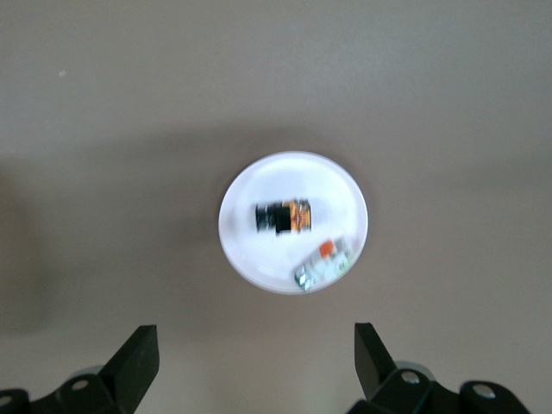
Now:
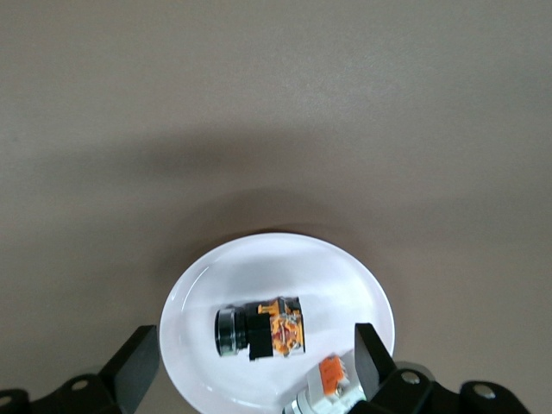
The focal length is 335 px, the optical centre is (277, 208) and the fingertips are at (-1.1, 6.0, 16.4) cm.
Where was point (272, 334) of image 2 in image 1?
[291, 218]
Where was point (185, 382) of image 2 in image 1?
[233, 254]
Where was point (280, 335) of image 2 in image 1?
[296, 219]
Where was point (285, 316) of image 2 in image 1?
[299, 206]
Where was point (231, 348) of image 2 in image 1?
[265, 227]
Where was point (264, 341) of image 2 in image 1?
[286, 221]
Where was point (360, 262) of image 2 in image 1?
[348, 175]
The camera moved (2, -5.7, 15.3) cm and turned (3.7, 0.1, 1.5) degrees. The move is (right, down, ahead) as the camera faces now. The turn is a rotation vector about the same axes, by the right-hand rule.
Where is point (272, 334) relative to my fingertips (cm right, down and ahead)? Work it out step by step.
Same point in image 1: (291, 218)
Lens distortion: small
Corrected for the turn = (291, 218) rotated by (-3.7, -0.1, -1.5) degrees = (291, 239)
Disparity in y = 239 - 334 = -95 px
Pixels from centre = 239 - 208 = 31 px
Depth = (focal length * move down - pixels from centre * move ahead) / disparity = (335 * (-5.7) - 31 * 15.3) / (-95) = (-1909.5 - 474.3) / (-95) = -2383.8 / (-95) = 25.1 cm
Right of the camera = (x - centre x) * depth / focal length = (272 - 277) * 25.1 / 335 = -0.4 cm
Down from the camera = (y - centre y) * depth / focal length = (334 - 208) * 25.1 / 335 = 9.4 cm
Offset = (right, down, depth) - fingertips = (-0.4, 9.4, 25.1) - (-1.1, 6.0, 16.4) = (0.7, 3.4, 8.7) cm
Between the fingers? no
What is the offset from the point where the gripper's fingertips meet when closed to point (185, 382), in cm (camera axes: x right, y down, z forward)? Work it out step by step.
Same point in image 1: (233, 254)
Lens distortion: small
Corrected for the turn = (233, 254) rotated by (-3.7, -0.1, -1.5) degrees = (233, 277)
Disparity in y = 277 - 382 = -105 px
Pixels from centre = 277 - 208 = 69 px
Depth = (focal length * move down - pixels from centre * move ahead) / disparity = (335 * (-5.7) - 69 * 15.3) / (-105) = (-1909.5 - 1055.7) / (-105) = -2965.2 / (-105) = 28.2 cm
Right of the camera ≈ -7.9 cm
Down from the camera ≈ 14.8 cm
Offset = (right, down, depth) - fingertips = (-7.9, 14.8, 28.2) - (-1.1, 6.0, 16.4) = (-6.8, 8.8, 11.8) cm
Between the fingers? no
